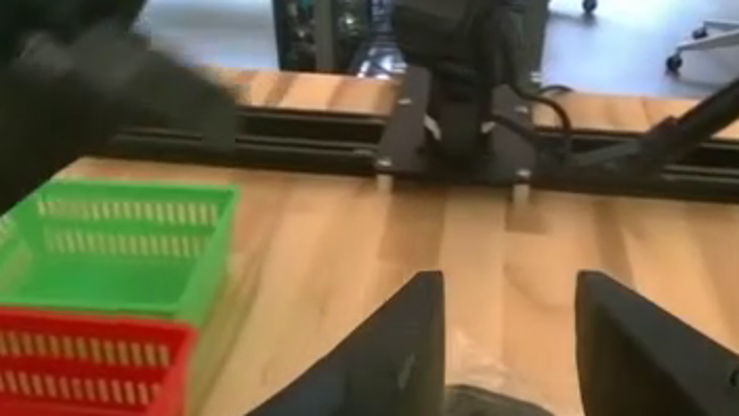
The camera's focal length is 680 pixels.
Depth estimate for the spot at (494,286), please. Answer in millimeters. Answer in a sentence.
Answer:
The spot at (494,286) has a depth from the camera of 437 millimeters.
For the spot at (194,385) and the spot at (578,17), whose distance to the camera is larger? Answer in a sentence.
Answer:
Of the spot at (194,385) and the spot at (578,17), the camera is farther from the spot at (578,17).
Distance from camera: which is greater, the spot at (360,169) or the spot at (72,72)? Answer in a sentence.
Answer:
Seen from the camera, of the spot at (360,169) and the spot at (72,72) the further one is the spot at (360,169).
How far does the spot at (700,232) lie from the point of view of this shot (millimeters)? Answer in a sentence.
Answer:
Seen from the camera, the spot at (700,232) lies at a depth of 474 millimeters.
